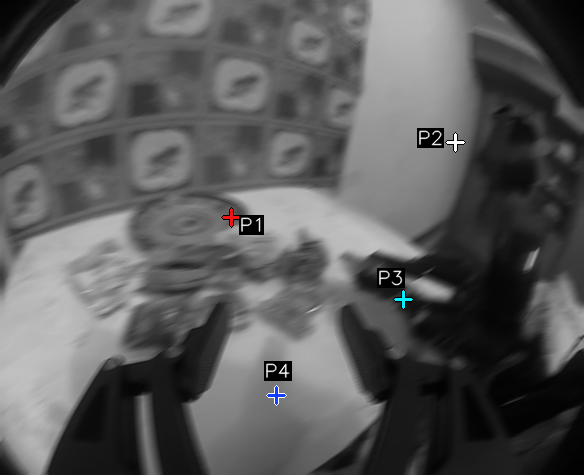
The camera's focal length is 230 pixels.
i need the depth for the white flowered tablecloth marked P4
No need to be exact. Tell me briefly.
Looks like 13 cm.
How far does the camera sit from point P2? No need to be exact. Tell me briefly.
Roughly 127 cm from the viewpoint.
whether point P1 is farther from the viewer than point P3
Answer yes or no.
Yes
